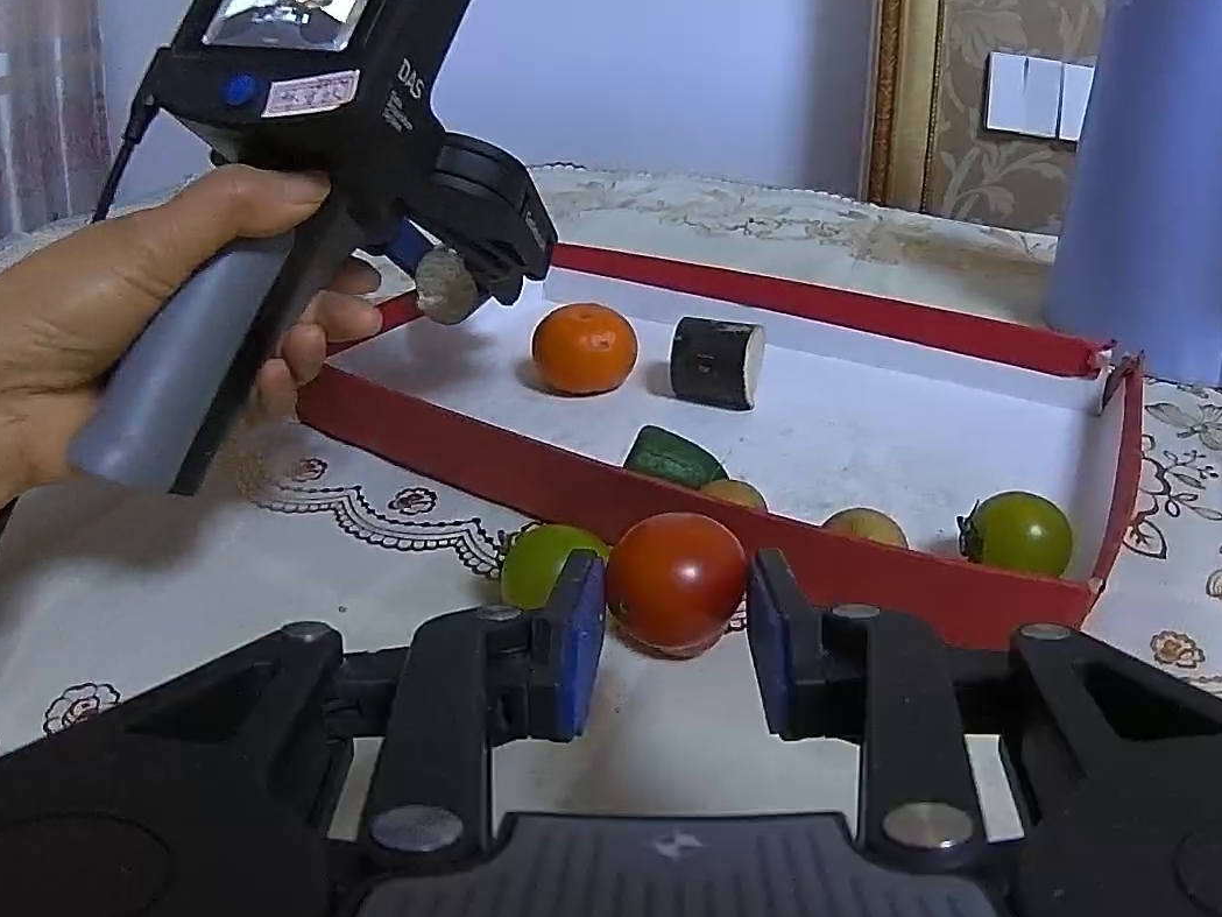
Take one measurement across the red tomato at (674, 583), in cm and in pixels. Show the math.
Real size: about 2.4 cm
Endpoints: (662, 656), (687, 511)
Size in pixels = sqrt((687 - 662)^2 + (656 - 511)^2) = 147 px
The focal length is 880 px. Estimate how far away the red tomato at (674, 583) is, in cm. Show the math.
Distance from the camera = focal length * real size / size in pixels = 880 * 2.4 / 147 = 14.4 cm
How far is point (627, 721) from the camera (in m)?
0.212
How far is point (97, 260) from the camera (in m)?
0.195
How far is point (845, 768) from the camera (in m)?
0.198
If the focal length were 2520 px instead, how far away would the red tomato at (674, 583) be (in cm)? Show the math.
Distance from the camera = focal length * real size / size in pixels = 2520 * 2.4 / 147 = 41.1 cm
